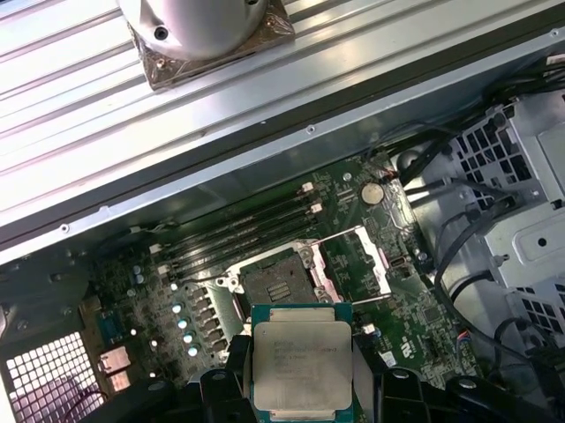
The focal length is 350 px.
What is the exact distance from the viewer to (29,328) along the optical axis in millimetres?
226

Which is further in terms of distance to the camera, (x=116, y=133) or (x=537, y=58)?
(x=116, y=133)

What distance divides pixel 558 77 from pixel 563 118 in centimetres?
2.9

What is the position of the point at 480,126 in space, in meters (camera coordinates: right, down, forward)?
(0.164, -0.073, 0.284)

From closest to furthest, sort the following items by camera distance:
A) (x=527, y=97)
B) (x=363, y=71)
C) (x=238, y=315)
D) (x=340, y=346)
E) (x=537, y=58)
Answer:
1. (x=340, y=346)
2. (x=537, y=58)
3. (x=527, y=97)
4. (x=238, y=315)
5. (x=363, y=71)

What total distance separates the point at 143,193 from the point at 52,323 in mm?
147

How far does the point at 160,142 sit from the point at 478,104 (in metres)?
0.292

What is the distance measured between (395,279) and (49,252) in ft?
0.908

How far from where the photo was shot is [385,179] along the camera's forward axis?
326mm

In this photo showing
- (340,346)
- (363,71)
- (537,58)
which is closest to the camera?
(340,346)

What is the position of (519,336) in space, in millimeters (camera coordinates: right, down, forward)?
(227, 115, 329)

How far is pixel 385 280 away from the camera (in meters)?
0.320

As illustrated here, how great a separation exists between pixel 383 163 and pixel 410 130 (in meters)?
0.040

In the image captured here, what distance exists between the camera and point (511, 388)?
0.314 metres

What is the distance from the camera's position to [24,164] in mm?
345

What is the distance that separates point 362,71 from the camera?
0.344m

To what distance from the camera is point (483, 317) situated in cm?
32.8

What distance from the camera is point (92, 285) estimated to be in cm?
31.6

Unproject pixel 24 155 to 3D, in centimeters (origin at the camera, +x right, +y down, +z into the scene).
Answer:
(-25.6, -6.0, 34.6)

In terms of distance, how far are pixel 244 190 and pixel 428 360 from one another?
0.225 m

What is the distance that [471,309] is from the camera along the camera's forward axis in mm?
328

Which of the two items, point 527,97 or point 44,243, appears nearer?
point 44,243
